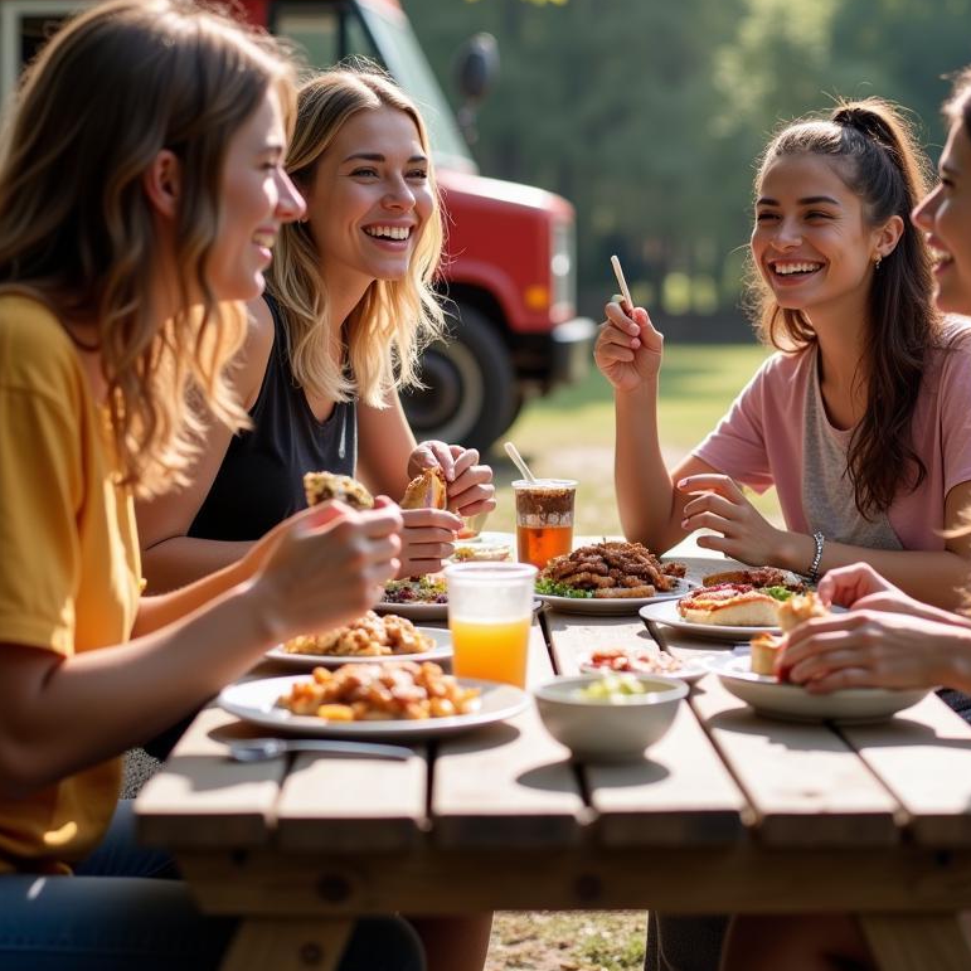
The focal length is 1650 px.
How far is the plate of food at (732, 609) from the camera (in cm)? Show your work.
Edge pixels: (640, 614), (811, 590)
Physical span ≈ 27.0 cm
Span in pixels = sqrt((811 - 640)^2 + (614 - 590)^2) = 173 px
Distance = focal length * physical span / span in pixels = 1650 * 27.0 / 173 = 257.5 cm
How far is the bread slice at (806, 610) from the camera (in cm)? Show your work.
Edge pixels: (779, 625), (824, 604)
Physical span ≈ 6.5 cm
Span in pixels = sqrt((824 - 779)^2 + (625 - 604)^2) = 50 px
Distance = focal length * physical span / span in pixels = 1650 * 6.5 / 50 = 214.5 cm
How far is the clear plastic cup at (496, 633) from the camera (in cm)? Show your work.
Edge pixels: (491, 562), (491, 682)
Physical span ≈ 15.9 cm
Span in pixels = 682 - 562 = 120 px
Distance = focal length * physical span / span in pixels = 1650 * 15.9 / 120 = 218.6 cm
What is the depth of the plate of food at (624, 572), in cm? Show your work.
Edge pixels: (537, 580), (691, 581)
Physical span ≈ 26.8 cm
Span in pixels = sqrt((691 - 537)^2 + (581 - 580)^2) = 154 px
Distance = focal length * physical span / span in pixels = 1650 * 26.8 / 154 = 287.1 cm
